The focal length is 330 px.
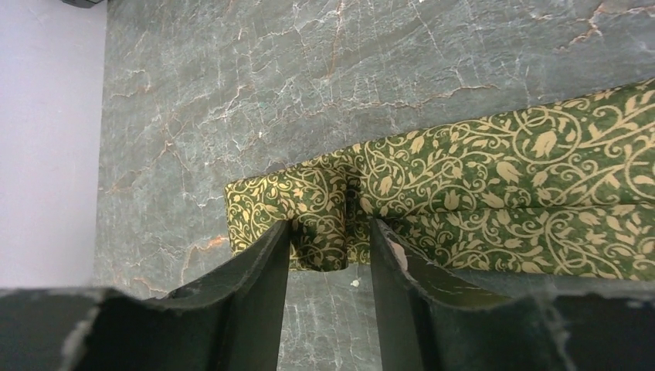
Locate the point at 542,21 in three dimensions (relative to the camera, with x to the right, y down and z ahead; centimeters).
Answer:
(7.3, -5.7, 11.5)

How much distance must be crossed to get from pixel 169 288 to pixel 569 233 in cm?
28.4

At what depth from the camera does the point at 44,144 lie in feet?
1.332

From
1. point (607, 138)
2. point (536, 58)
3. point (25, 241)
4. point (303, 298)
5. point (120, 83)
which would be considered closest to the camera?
point (607, 138)

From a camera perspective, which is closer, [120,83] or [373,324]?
[373,324]

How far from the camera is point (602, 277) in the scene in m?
0.101

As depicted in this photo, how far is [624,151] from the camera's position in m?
0.092

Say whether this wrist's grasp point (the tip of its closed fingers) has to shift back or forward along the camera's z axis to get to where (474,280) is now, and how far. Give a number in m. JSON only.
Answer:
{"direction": "back", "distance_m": 0.022}

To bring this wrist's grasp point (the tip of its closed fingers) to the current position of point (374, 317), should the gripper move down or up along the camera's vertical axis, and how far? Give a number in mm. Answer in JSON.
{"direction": "down", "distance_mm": 43}

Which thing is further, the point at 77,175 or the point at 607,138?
the point at 77,175

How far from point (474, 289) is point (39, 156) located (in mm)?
515

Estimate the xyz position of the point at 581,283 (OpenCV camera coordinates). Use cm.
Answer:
(8.1, 3.2, 10.8)

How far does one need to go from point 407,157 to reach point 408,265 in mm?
53

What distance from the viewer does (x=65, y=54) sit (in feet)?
1.334

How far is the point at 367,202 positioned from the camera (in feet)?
0.478

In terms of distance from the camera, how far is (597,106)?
96mm

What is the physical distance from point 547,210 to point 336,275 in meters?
0.099

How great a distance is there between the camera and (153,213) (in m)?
0.298

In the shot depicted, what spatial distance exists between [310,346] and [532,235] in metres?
0.126

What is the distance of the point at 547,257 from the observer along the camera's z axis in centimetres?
10.9

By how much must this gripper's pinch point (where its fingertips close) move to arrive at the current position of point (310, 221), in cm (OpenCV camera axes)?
(-0.7, -0.4, -1.2)

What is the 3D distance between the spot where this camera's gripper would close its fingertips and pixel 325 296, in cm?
4.6

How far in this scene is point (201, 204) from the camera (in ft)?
0.814

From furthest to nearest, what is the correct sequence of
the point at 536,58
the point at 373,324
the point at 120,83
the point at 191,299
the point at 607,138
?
1. the point at 120,83
2. the point at 373,324
3. the point at 536,58
4. the point at 607,138
5. the point at 191,299

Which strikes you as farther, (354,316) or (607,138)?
(354,316)

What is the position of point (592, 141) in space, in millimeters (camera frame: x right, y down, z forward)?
(76, -13, 96)

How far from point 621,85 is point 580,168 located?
3.0 centimetres
